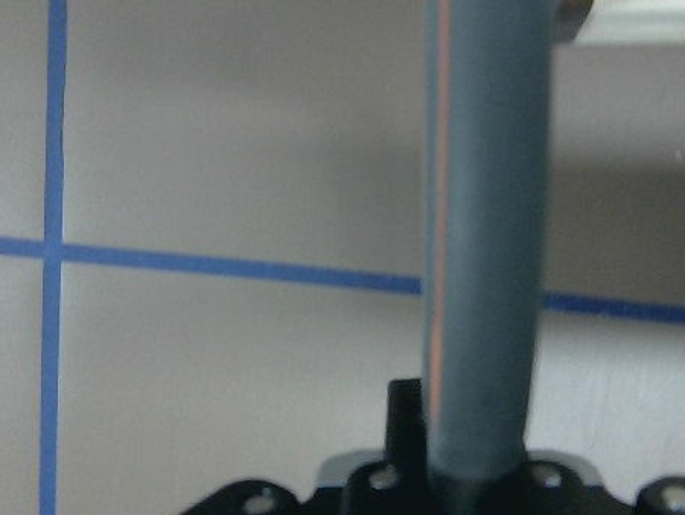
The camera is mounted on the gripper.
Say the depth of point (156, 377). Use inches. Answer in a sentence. The z-distance from the camera to point (156, 377) is 15.7 in.
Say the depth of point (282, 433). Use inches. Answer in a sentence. The z-distance from the camera to point (282, 433) is 15.5 in.
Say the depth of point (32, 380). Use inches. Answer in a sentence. The z-distance from the camera to point (32, 380) is 16.0 in.
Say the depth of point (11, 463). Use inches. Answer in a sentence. The z-distance from the camera to point (11, 463) is 16.3 in.
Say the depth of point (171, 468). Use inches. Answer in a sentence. The z-distance from the camera to point (171, 468) is 15.9 in.
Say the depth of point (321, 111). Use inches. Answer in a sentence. The z-distance from the camera to point (321, 111) is 14.6 in.
